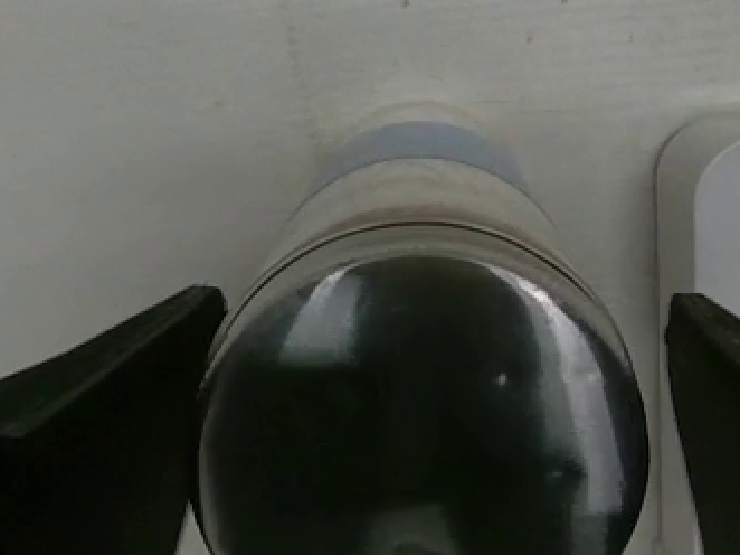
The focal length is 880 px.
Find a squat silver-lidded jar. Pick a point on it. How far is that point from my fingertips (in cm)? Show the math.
Where the fingertips would meet: pixel (441, 311), depth ≈ 14.9 cm
Squat silver-lidded jar: pixel (423, 462), depth ≈ 10.4 cm
Forward = object depth − fingertip depth = 10.4 − 14.9 = -4.5 cm
Right of the fingertips ≈ 0.0 cm
Down from the fingertips ≈ 1.3 cm
Straight-line distance = √(forward² + right² + down²) = √((-4.5)² + 0.0² + 1.3²) = 4.7 cm
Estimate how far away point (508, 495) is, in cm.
10.5
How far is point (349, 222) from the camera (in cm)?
11.3
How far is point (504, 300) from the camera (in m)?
0.10
